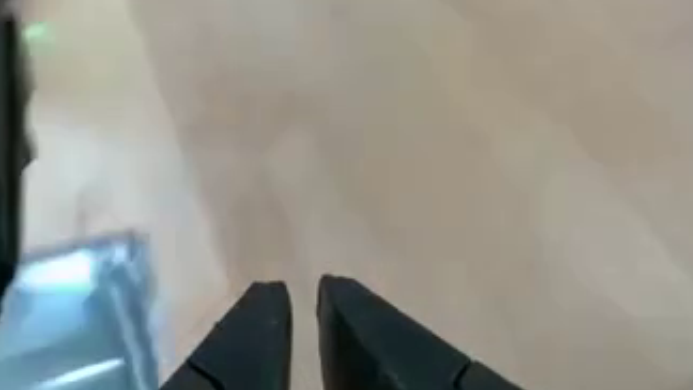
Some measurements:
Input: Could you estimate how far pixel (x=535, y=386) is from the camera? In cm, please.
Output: 11.9 centimeters
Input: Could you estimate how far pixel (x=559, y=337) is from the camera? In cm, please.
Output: 11.8 centimeters
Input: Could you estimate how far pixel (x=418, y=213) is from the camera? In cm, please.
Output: 14.3 centimeters
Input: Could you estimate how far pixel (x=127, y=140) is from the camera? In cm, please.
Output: 24.3 centimeters
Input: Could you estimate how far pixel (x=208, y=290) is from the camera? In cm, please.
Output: 19.0 centimeters
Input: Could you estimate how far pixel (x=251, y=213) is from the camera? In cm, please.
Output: 18.2 centimeters
